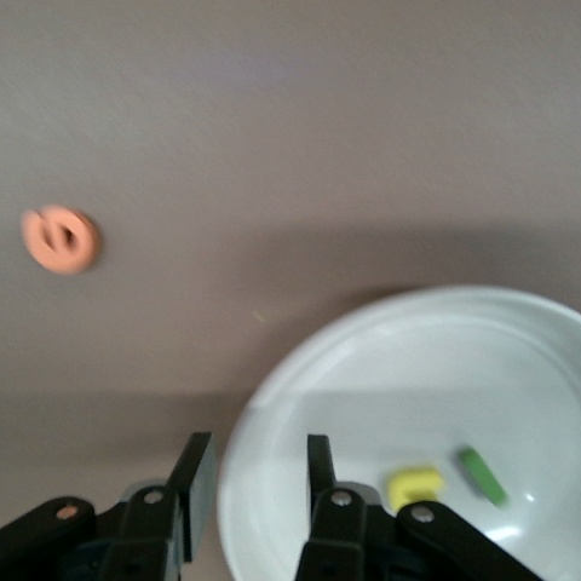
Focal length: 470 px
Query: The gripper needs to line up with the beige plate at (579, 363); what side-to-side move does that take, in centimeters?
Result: Measured left/right from the fingertips, the beige plate at (579, 363) sits 13.5 centimeters to the right.
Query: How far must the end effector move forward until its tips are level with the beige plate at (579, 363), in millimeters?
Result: Looking down the gripper's axis, the fingertips are behind the beige plate at (579, 363) by 39 millimeters.
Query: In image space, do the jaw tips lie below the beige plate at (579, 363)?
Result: Yes.
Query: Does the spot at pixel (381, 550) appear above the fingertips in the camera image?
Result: No.
